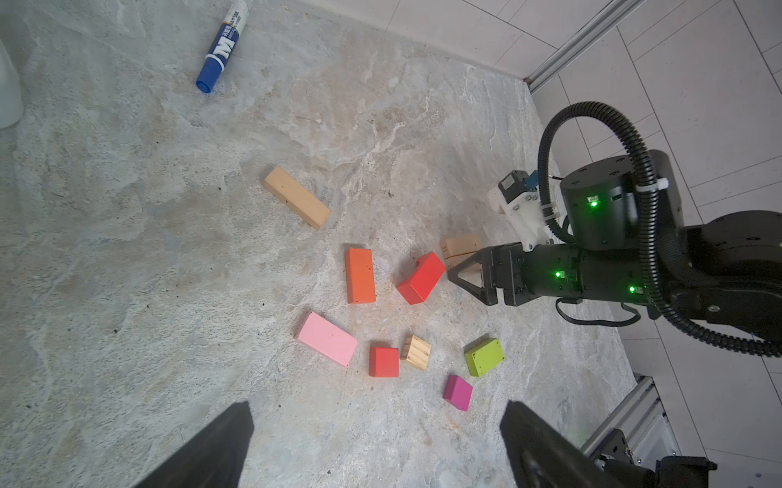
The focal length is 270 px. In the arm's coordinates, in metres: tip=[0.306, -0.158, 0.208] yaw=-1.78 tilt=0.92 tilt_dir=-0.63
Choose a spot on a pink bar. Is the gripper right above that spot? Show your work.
Pink bar: pixel (319, 334)
Where the gripper would land: (273, 386)
Offset right in the image: about 0.037 m
Offset up in the image: about 0.045 m
Image right, in the arm's axes = (cos(yaw), sin(yaw)) = (cos(-1.78), sin(-1.78)) = (-0.208, -0.978)
Image up, in the arm's axes = (-sin(yaw), cos(yaw)) = (0.978, -0.208)
Move = offset right * image right + offset up * image up = 0.037 * (-0.208, -0.978) + 0.045 * (0.978, -0.208) = (0.036, -0.046) m
New position = tip + move = (0.306, -0.158) + (0.036, -0.046) = (0.342, -0.204) m
Length of the move = sqrt(0.036^2 + (-0.046)^2) = 0.058 m
Lined up (within 0.02 m)? 0.058 >= 0.02, so no
